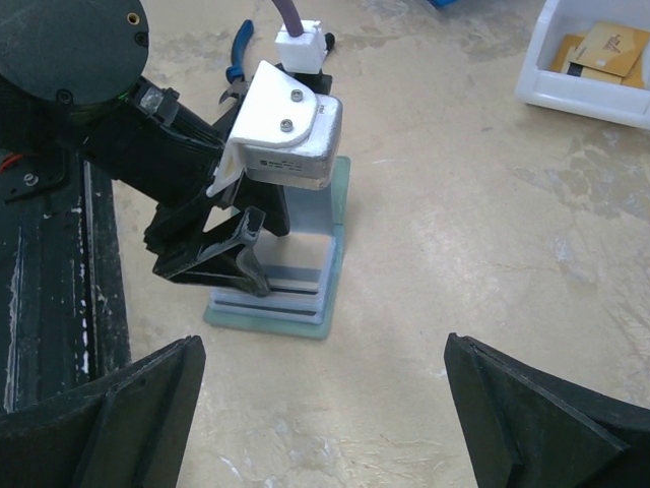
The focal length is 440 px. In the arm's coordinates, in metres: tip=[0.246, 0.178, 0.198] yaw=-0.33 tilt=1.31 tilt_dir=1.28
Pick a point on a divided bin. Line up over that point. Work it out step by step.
Divided bin: pixel (596, 104)
Where the gripper would land: (364, 448)
Gap right in the picture: about 0.217 m
Gap up in the picture: about 0.256 m
Picture right, in the arm's axes = (cos(yaw), sin(yaw)) = (cos(-0.33), sin(-0.33)) = (0.946, -0.324)
Picture up, in the arm's axes = (-sin(yaw), cos(yaw)) = (0.324, 0.946)
Move = gap right * picture right + gap up * picture up = 0.217 * (0.946, -0.324) + 0.256 * (0.324, 0.946) = (0.288, 0.172) m
Target = tip + move = (0.246, 0.178) + (0.288, 0.172) = (0.534, 0.350) m
Distance to move = sqrt(0.288^2 + 0.172^2) = 0.335 m
Lined up to begin with (within 0.02 m)? 0.335 >= 0.02, so no
